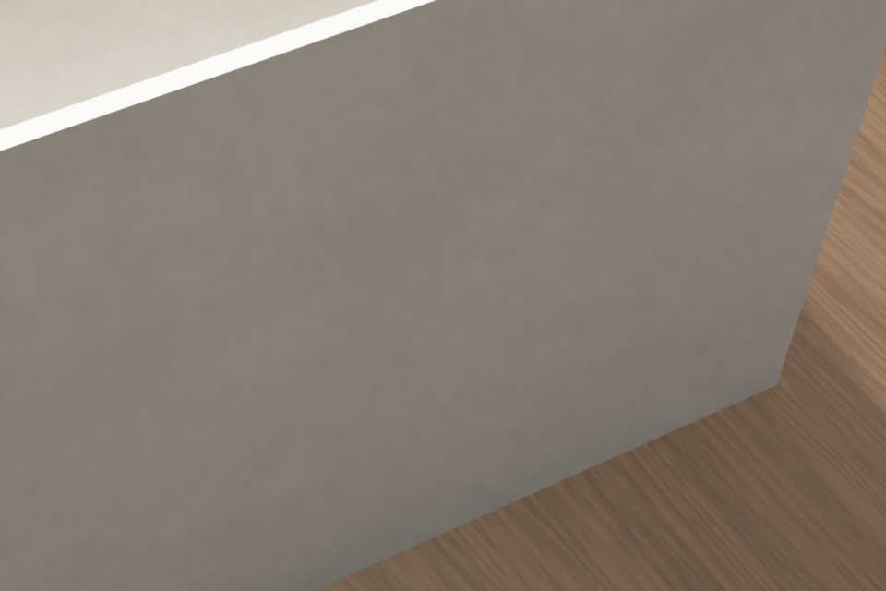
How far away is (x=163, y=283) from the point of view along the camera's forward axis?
32.2 centimetres

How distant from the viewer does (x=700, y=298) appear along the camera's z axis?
43.6cm

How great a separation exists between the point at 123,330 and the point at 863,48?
18.8 centimetres

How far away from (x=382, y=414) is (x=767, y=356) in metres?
0.143

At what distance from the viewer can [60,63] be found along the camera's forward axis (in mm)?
585

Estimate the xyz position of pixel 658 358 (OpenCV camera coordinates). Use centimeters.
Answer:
(6.2, 1.8, 45.2)

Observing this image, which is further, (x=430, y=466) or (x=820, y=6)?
(x=430, y=466)

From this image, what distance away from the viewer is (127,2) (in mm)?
604

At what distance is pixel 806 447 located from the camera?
492 millimetres

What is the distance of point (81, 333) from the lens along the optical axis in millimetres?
322

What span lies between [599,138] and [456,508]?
152 mm

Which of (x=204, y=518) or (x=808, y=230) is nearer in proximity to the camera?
(x=204, y=518)

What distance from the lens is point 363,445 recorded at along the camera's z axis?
0.411 m

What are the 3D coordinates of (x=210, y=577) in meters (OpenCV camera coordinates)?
(-0.063, 0.077, 0.428)

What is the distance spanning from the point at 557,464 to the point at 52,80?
0.246 meters

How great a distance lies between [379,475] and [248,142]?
0.492 ft

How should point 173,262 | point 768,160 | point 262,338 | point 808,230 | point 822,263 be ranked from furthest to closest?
point 822,263 > point 808,230 > point 768,160 > point 262,338 > point 173,262

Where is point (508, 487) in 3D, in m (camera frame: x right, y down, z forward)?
(0.020, 0.058, 0.471)

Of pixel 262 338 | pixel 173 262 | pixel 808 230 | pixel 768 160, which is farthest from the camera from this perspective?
pixel 808 230

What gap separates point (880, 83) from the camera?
1.911 feet

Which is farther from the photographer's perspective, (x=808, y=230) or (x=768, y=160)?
(x=808, y=230)

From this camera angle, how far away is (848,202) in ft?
1.802

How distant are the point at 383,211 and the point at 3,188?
0.087 meters
